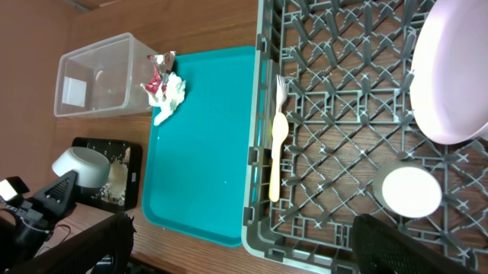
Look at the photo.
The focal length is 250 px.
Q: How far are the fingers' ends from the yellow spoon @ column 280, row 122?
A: Roughly 0.341 meters
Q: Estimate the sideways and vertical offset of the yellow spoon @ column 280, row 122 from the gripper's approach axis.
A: Right by 0.064 meters / down by 0.084 meters
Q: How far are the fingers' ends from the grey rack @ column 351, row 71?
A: Roughly 0.383 meters
